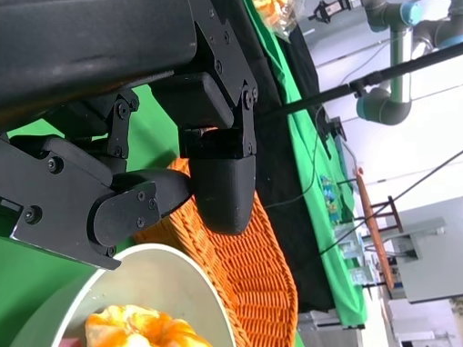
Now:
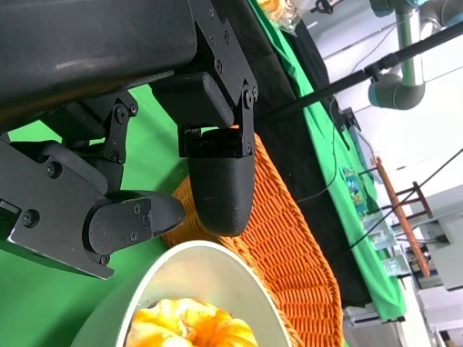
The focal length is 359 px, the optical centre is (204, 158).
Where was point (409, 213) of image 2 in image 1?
[383, 225]
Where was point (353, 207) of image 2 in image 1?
[326, 215]
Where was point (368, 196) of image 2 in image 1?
[345, 206]
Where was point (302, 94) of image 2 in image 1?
[288, 100]
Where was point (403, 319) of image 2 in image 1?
[363, 327]
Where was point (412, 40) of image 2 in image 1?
[403, 58]
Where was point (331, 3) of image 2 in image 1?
[329, 12]
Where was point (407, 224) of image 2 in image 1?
[378, 237]
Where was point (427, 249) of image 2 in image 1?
[395, 262]
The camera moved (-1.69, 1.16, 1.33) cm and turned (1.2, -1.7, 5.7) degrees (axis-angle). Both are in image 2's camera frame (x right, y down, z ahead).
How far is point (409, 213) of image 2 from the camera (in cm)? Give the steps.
Same point in image 1: (383, 225)
Lens distortion: small
With the camera's turn undone = (383, 225) rotated by (-1.2, 1.7, -5.7) degrees = (403, 215)
Shift in x = 403 - 409 = -6 px, too small to triangulate
Depth: about 132.4 cm
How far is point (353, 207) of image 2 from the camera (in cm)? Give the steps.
Same point in image 1: (326, 215)
Lens distortion: small
With the camera's turn undone = (326, 215) rotated by (-1.2, 1.7, -5.7) degrees = (344, 210)
Shift in x = 344 - 353 = -9 px, too small to triangulate
Depth: about 90.7 cm
